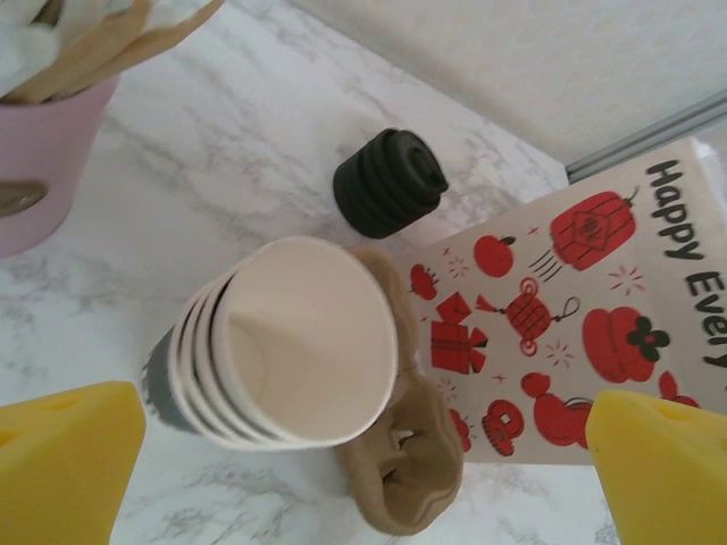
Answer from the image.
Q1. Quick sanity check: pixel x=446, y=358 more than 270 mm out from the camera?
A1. yep

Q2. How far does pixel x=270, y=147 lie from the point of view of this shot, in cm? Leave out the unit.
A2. 40.6

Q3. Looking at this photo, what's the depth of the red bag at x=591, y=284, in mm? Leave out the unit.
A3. 325

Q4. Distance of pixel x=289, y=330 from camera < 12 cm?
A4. nope

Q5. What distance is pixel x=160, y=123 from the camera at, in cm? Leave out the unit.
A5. 34.4

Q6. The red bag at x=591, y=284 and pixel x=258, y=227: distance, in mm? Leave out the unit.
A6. 264

